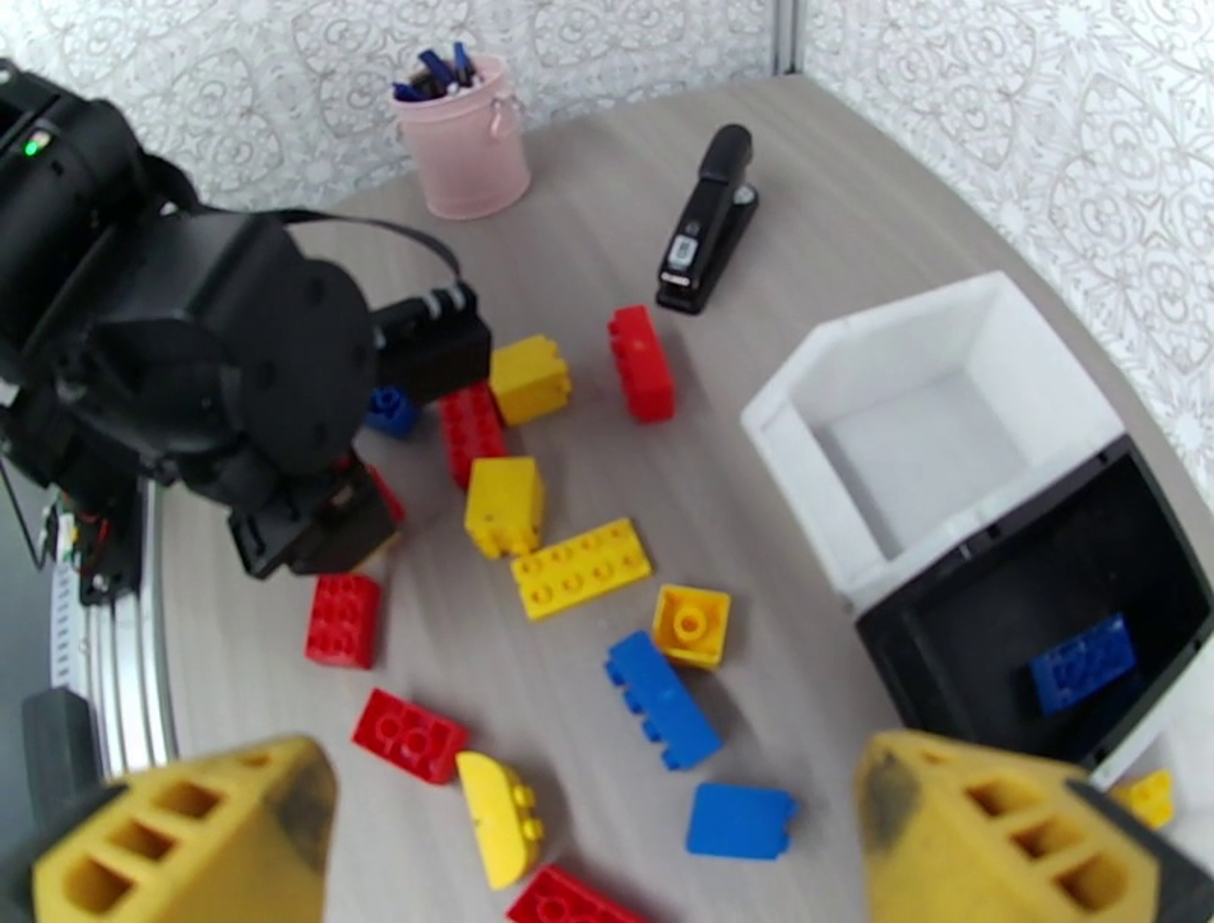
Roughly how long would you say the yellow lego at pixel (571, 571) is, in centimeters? I'd say 6 centimeters.
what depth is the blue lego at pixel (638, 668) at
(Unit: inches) It's roughly 10 inches from the lens.
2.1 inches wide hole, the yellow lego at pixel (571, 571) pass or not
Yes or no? yes
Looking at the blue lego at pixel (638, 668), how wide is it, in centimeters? Roughly 2 centimeters.
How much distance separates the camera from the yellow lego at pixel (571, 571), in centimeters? Maybe 31 centimeters.
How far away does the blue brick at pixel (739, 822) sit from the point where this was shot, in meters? Looks like 0.23 meters.
